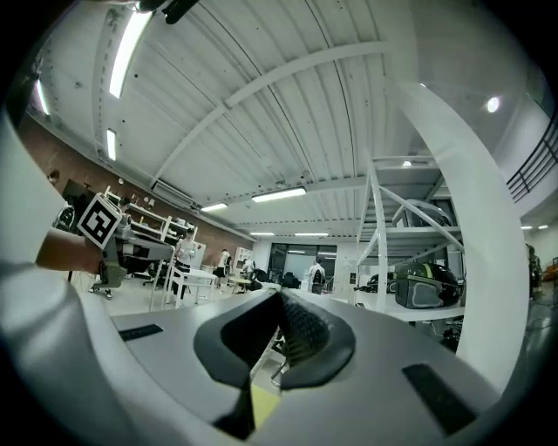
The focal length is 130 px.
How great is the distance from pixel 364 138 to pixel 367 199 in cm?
111.2

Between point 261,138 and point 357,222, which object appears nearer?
point 261,138

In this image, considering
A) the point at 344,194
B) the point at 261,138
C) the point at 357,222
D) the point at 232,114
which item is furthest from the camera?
the point at 357,222

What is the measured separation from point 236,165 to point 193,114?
1.176 metres

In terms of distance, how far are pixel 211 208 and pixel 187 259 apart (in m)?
1.705

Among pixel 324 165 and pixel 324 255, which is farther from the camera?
pixel 324 255

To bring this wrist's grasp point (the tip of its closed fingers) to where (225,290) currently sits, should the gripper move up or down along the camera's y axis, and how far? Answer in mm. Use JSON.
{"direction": "down", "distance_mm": 2422}

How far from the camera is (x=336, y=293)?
14.369ft

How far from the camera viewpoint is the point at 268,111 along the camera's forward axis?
4.413 feet

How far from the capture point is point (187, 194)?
3802 mm

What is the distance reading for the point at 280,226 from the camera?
16.415ft

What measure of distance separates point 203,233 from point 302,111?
497.4 centimetres

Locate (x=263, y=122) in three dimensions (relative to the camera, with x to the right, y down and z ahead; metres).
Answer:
(-0.231, -1.373, 1.508)

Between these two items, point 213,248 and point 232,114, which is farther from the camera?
point 213,248

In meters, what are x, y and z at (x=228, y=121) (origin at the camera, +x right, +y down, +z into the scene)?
(-0.734, -1.452, 1.511)

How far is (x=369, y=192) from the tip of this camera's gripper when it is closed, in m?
1.144

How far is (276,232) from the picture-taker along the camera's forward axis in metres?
5.008

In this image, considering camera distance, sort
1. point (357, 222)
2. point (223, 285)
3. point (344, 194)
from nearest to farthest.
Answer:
point (344, 194)
point (357, 222)
point (223, 285)

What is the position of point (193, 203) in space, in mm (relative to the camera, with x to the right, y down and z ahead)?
(-3003, -713, 3998)

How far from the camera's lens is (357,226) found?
3867mm

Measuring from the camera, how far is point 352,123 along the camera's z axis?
128.9 centimetres

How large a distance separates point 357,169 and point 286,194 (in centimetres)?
135.3

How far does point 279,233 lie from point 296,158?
128.10 inches

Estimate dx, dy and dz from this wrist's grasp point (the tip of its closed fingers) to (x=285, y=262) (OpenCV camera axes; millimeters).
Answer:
(199, 1548, 5241)

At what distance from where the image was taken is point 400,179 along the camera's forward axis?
723 mm

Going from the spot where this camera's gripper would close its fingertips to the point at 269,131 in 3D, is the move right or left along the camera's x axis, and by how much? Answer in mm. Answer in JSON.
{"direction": "left", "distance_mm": 149}

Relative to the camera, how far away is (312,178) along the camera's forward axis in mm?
2433
